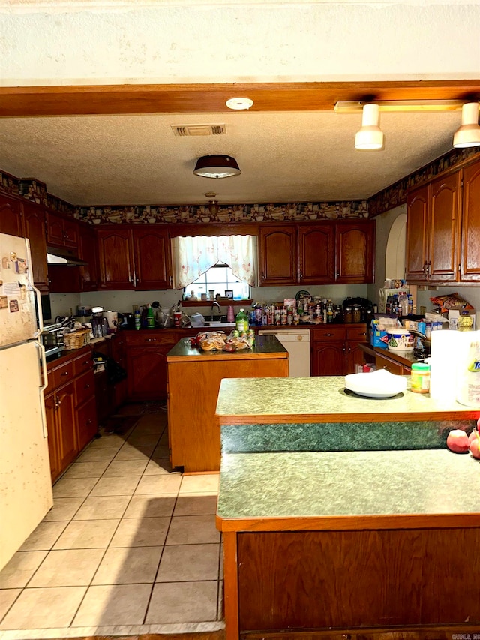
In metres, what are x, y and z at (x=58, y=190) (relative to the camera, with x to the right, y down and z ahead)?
(-1.80, -1.28, 4.13)

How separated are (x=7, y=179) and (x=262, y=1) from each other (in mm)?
3015

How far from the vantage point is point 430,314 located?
3.29 m

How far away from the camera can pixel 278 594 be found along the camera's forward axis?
125cm

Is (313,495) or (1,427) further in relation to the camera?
(1,427)

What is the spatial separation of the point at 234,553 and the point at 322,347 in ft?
13.1

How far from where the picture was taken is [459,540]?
1.26 m

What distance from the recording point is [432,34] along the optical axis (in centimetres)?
136

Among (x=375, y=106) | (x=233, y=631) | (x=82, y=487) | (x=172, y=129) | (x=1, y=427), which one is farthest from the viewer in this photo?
(x=82, y=487)

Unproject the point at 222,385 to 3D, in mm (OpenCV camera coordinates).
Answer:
(-86, 317, 2027)

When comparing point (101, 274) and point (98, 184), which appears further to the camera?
point (101, 274)

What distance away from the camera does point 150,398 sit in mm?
5113

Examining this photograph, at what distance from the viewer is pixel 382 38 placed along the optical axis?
4.43ft

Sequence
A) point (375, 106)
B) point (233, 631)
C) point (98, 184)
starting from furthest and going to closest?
point (98, 184)
point (375, 106)
point (233, 631)

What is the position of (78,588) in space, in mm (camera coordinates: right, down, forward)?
(-793, 1318, 2047)

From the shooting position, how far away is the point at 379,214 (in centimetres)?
489

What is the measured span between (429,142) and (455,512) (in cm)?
268

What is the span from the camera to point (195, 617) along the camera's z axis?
6.04 ft

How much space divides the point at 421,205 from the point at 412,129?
28.5 inches

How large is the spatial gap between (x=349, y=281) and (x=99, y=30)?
428 cm

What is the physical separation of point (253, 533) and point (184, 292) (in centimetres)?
454

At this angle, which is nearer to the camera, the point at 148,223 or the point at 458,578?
the point at 458,578

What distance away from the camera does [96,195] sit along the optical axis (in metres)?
4.41
